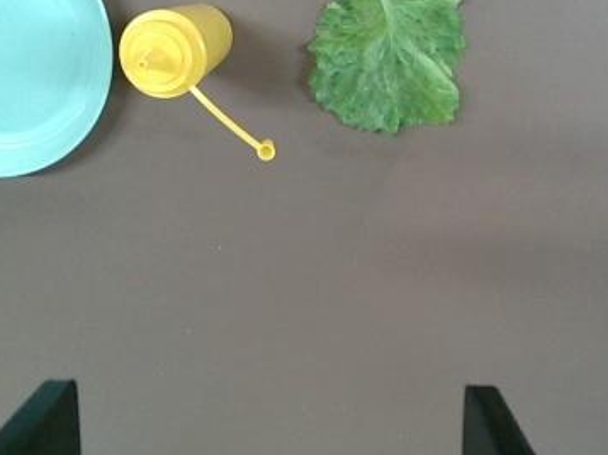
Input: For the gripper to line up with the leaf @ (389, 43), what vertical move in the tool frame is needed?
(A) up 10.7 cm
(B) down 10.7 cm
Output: A
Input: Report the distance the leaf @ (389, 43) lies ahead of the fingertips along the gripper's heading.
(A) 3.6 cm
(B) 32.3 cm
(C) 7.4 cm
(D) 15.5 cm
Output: B
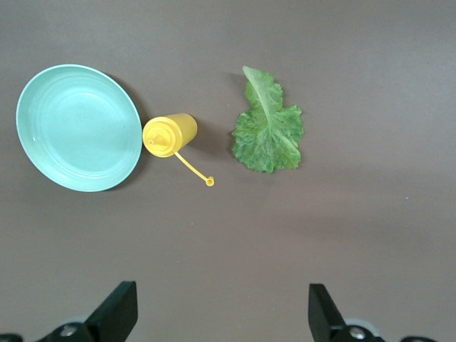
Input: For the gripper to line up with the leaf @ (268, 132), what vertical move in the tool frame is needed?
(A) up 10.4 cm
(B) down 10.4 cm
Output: A
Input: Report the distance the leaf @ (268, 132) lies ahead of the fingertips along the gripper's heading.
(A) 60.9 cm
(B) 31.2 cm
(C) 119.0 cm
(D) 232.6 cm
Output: B
